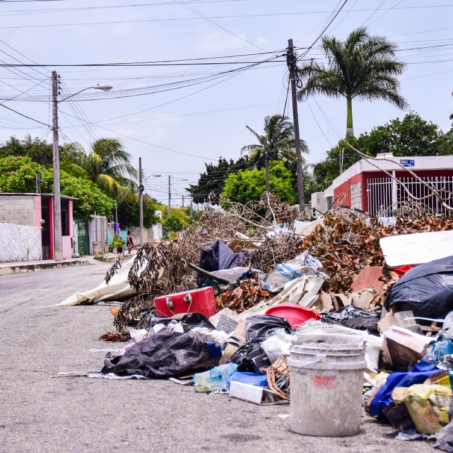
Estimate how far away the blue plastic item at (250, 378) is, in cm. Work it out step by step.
Endpoints: (227, 377), (267, 380)
Real span ≈ 30.1 cm
Span in pixels = √((267 − 227)² + (380 − 377)²) = 40 px
Focal length ≈ 750 px
Distance = focal length × real span ÷ span in pixels = 750 × 30.1 ÷ 40 = 564.4 cm
